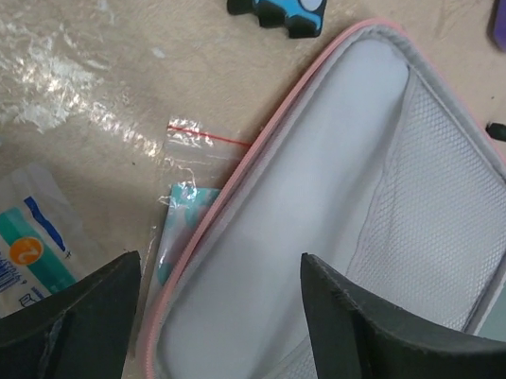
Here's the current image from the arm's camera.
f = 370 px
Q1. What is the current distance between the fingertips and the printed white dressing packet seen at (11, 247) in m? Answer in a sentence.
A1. The Euclidean distance from the gripper fingertips to the printed white dressing packet seen at (11, 247) is 0.076 m.

